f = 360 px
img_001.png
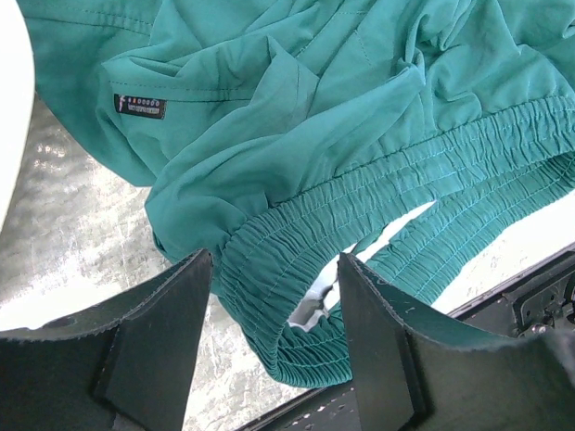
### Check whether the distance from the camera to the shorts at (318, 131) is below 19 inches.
Yep.

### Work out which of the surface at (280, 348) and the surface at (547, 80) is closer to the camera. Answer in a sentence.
Of the two, the surface at (280, 348) and the surface at (547, 80), the one nearest the camera is the surface at (280, 348).

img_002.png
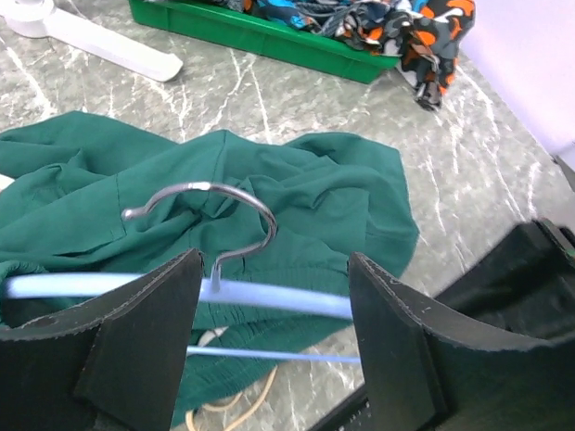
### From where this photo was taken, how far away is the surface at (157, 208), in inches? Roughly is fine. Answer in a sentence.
The distance between the lens and the surface at (157, 208) is 12 inches.

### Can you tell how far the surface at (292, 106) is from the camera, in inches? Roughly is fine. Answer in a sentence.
The estimated depth of the surface at (292, 106) from the camera is 19 inches.

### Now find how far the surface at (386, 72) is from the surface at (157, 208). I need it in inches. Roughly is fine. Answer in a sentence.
The vector from the surface at (157, 208) to the surface at (386, 72) has a length of 17 inches.

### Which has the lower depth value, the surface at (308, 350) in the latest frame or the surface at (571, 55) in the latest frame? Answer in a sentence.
Of the two, the surface at (308, 350) in the latest frame and the surface at (571, 55) in the latest frame, the one nearest the camera is the surface at (308, 350) in the latest frame.

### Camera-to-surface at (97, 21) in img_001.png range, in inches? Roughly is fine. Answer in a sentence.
In camera coordinates, the surface at (97, 21) in img_001.png has a depth of 8 inches.

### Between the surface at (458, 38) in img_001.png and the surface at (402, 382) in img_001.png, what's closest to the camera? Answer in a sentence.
Depth-wise, of the surface at (458, 38) in img_001.png and the surface at (402, 382) in img_001.png, the nearer is the surface at (402, 382) in img_001.png.

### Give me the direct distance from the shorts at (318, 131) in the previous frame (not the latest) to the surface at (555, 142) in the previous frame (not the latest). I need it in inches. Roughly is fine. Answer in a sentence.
The distance of the shorts at (318, 131) in the previous frame (not the latest) from the surface at (555, 142) in the previous frame (not the latest) is about 7 inches.

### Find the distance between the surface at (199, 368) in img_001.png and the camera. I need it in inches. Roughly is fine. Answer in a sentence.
The surface at (199, 368) in img_001.png lies at roughly 10 inches from the camera.

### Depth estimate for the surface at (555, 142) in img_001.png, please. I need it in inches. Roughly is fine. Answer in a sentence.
The camera depth at the surface at (555, 142) in img_001.png is 10 inches.

